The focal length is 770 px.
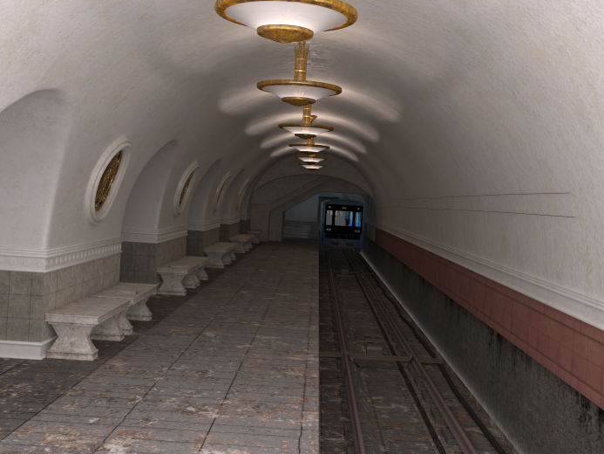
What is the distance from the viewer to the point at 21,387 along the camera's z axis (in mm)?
7507

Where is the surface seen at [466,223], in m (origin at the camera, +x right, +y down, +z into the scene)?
(2.76, -0.07, 12.94)

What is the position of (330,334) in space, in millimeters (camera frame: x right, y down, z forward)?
(646, 2413, 17431)

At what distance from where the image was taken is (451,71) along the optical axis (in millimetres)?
8575

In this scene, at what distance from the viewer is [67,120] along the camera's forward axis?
8010 mm

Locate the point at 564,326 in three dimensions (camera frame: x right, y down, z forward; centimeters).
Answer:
(267, 101, 787)

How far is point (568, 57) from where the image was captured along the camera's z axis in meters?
5.71

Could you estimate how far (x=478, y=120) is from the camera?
30.5ft

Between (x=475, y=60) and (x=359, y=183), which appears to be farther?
(x=359, y=183)

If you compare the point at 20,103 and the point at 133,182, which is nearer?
the point at 20,103

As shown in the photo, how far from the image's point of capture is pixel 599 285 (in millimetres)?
6915

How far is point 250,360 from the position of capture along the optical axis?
934 cm

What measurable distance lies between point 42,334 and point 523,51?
5954 millimetres

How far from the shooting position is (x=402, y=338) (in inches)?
643

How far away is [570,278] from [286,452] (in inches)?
137

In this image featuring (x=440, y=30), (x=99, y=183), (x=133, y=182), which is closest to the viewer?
(x=440, y=30)

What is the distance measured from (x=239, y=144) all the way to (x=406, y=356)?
24.8 feet

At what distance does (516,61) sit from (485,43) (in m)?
0.38

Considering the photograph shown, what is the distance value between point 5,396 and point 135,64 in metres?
3.64

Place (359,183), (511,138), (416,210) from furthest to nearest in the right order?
(359,183), (416,210), (511,138)

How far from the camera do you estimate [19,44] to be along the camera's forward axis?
19.4ft

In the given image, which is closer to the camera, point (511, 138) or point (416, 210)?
point (511, 138)

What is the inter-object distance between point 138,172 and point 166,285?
11.4 ft
